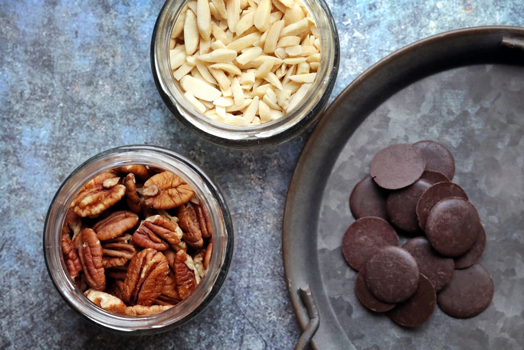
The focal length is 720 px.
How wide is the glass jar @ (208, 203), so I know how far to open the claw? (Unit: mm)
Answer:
90
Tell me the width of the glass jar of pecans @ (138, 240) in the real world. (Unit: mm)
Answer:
90
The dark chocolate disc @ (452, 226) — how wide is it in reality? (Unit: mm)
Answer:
30
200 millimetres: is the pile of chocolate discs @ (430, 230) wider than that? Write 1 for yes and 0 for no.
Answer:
0
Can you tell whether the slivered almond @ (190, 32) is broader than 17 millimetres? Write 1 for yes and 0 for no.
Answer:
0
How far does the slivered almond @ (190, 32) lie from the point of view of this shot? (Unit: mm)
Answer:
360
